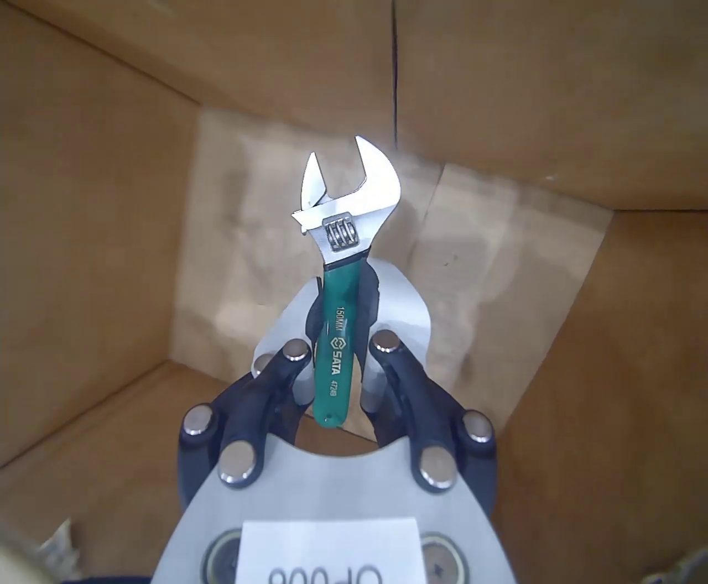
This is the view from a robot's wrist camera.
### Let me know the depth of the point at x=415, y=181.
17.3 cm.

### From the camera, how far is the point at x=526, y=318?
17.6 cm.

### Tell me the distance from the viewpoint to the point at x=530, y=536.
13.3 cm.

### distance camera the point at x=264, y=152
19.1 cm.

### Between the point at x=159, y=137 and the point at x=530, y=536, what's the distance?
32.6 cm.

